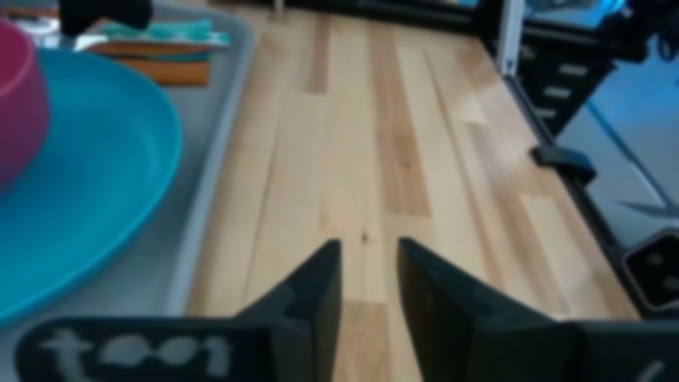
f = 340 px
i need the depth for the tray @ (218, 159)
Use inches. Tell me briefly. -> Estimated at 10.0 in.
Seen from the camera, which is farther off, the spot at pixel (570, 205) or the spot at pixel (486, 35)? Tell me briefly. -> The spot at pixel (486, 35).
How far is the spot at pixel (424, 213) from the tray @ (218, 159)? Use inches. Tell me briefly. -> Somewhere around 6.5 in.
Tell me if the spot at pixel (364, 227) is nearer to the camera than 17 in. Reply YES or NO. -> YES
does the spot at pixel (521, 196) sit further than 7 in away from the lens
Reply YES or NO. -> YES
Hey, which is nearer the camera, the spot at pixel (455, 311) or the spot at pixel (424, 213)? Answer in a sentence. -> The nearer one is the spot at pixel (455, 311).
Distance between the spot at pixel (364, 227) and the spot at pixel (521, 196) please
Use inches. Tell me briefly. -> Roughly 6.2 in in a straight line.
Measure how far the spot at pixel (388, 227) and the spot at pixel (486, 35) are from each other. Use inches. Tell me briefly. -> Roughly 16.6 in.
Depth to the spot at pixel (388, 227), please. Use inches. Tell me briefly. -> Depth: 10.4 in.
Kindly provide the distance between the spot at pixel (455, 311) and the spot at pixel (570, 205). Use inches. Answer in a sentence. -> It's about 12.2 in.
